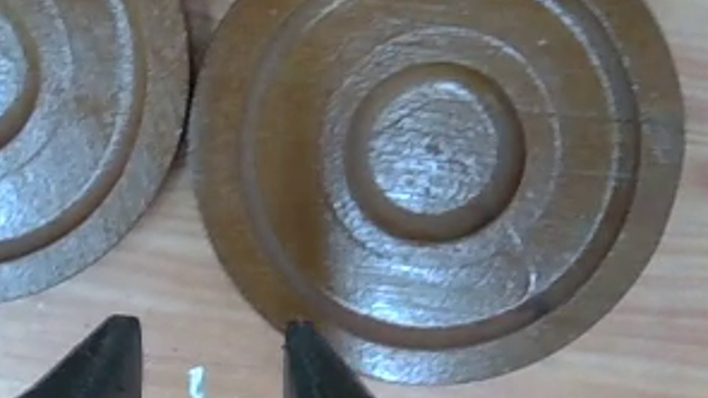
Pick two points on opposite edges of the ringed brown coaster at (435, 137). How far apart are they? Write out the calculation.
Real size ≈ 11.0 cm
Edges: (223, 20), (651, 252)
Apparent size = √((651 − 223)² + (252 − 20)²) = 487 px
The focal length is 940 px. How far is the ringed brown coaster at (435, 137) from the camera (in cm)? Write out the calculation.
Depth = focal length × real size ÷ apparent size = 940 × 11.0 ÷ 487 = 21.2 cm
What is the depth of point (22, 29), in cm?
20.8
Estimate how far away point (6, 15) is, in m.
0.208
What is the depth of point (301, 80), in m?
0.207
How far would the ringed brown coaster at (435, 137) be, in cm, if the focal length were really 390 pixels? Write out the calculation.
Depth = focal length × real size ÷ apparent size = 390 × 11.0 ÷ 487 = 8.8 cm
